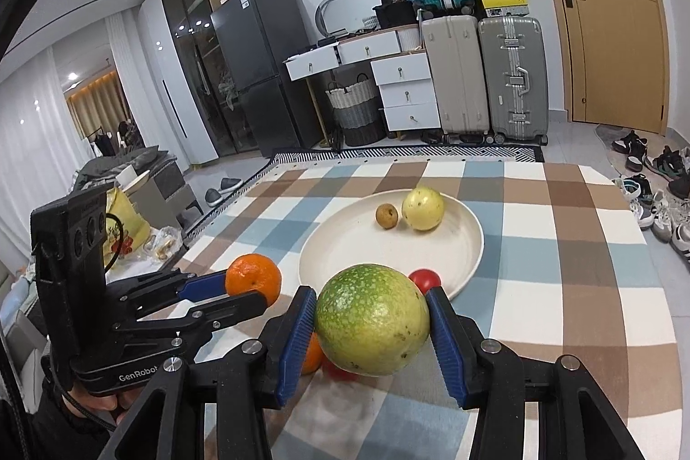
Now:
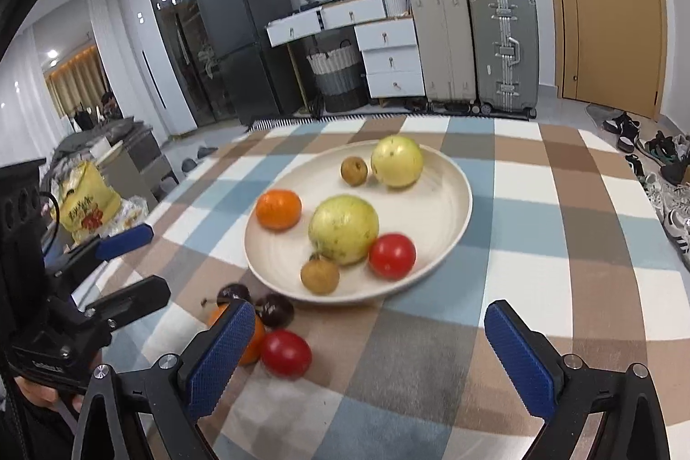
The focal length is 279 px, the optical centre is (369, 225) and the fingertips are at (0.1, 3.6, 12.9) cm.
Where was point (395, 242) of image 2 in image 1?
[424, 275]
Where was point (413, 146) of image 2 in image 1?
[436, 196]
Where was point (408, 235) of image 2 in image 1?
[434, 270]
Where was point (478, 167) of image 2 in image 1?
[489, 209]
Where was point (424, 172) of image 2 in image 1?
[444, 217]
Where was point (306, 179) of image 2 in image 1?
[346, 221]
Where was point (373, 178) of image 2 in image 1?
[403, 222]
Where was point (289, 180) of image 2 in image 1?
[331, 222]
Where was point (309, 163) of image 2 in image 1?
[347, 208]
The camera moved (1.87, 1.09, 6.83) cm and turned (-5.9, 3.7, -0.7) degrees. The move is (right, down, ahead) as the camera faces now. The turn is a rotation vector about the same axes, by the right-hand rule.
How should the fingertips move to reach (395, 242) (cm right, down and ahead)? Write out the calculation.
In image 1: (424, 275)
Lens distortion: too large to triangulate
Depth by eye ≈ 21.4 cm
Right of the camera = (x - centre x) × depth / focal length = (395 - 369) × 21.4 / 279 = 2.0 cm
Down from the camera = (y - centre y) × depth / focal length = (242 - 225) × 21.4 / 279 = 1.3 cm
Offset = (right, down, depth) - fingertips = (2.0, 1.3, 21.4) - (0.1, 3.6, 12.9) = (1.9, -2.3, 8.5) cm
If I closed now, would that point be between the fingertips? no
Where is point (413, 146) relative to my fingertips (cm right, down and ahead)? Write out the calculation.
In image 1: (436, 196)
Lens distortion: too large to triangulate
Depth by eye ≈ 28.9 cm
Right of the camera ≈ 4.7 cm
Down from the camera ≈ -8.4 cm
Offset = (right, down, depth) - fingertips = (4.7, -8.4, 28.9) - (0.1, 3.6, 12.9) = (4.6, -12.0, 16.0) cm
If I closed now, would that point be between the fingertips? no
